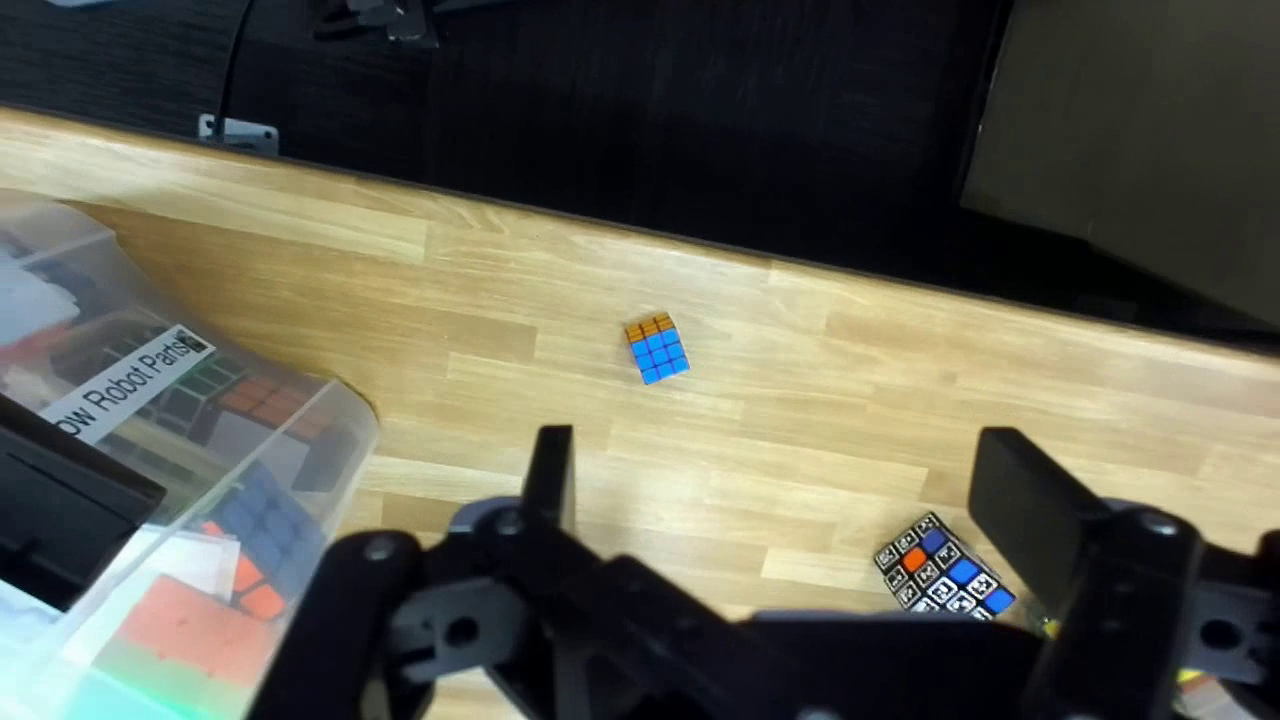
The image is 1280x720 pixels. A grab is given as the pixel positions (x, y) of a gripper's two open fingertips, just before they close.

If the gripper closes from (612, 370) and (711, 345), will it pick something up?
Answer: Yes

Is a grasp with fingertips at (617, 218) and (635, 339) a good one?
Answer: No

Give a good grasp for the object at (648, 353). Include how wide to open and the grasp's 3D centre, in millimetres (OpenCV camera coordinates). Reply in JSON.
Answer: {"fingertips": [[620, 358], [694, 332]], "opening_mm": 51, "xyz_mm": [11, -12, 477]}

